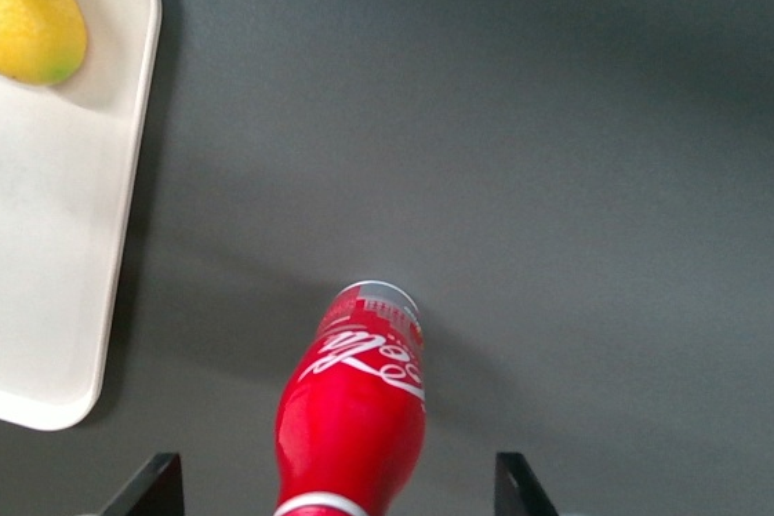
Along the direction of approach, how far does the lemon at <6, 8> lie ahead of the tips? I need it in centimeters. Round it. ~8 cm
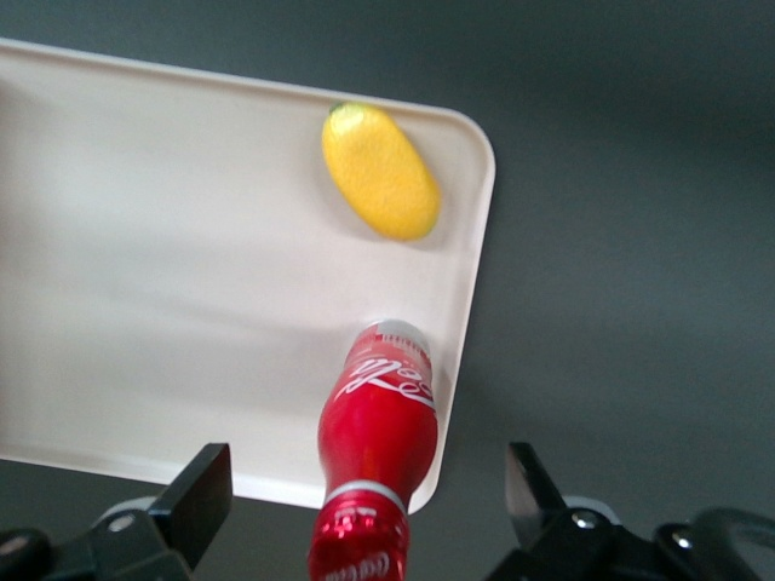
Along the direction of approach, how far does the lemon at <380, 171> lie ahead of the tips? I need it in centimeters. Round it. ~10 cm
